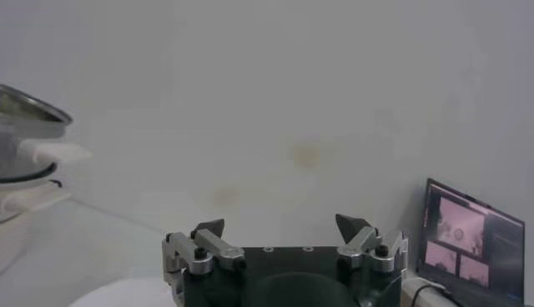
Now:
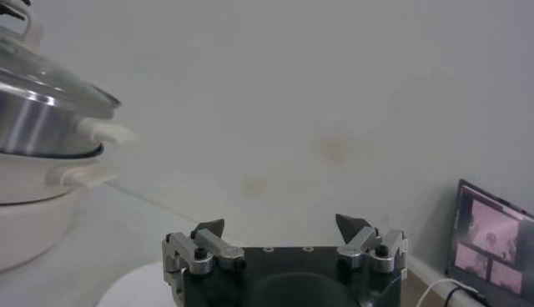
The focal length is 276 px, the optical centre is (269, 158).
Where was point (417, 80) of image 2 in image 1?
[381, 84]
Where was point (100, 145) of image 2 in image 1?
[51, 165]
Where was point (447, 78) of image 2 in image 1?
[410, 81]
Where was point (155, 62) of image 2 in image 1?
[119, 74]
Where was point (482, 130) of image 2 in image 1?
[446, 130]
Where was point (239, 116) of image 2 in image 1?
[207, 126]
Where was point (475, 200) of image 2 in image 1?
[442, 198]
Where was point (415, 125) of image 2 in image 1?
[382, 128]
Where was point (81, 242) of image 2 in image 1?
[36, 265]
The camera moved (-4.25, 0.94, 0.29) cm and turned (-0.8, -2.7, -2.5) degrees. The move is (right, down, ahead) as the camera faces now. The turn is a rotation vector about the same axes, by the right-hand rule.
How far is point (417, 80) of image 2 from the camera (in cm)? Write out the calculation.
In image 1: (381, 84)
Lens distortion: small
With the camera's turn undone = (381, 84) rotated by (0.8, 2.7, 2.5) degrees = (400, 84)
Shift in x = 400 − 417 = -17 px
Pixels from centre = 400 − 269 = 131 px
Depth = (focal length × move right − pixels from centre × move ahead) / shift = (276 × (-4.25) − 131 × 0.29) / (-17) = (-1173 − 37.99) / (-17) = -1210.99 / (-17) = 71.2 cm
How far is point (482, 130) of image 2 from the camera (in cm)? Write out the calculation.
In image 1: (446, 130)
Lens distortion: small
With the camera's turn undone = (446, 130) rotated by (0.8, 2.7, 2.5) degrees = (466, 133)
Shift in x = 466 − 482 = -16 px
Pixels from centre = 466 − 269 = 197 px
Depth = (focal length × move right − pixels from centre × move ahead) / shift = (276 × (-4.25) − 197 × 0.29) / (-16) = (-1173 − 57.13) / (-16) = -1230.13 / (-16) = 76.9 cm
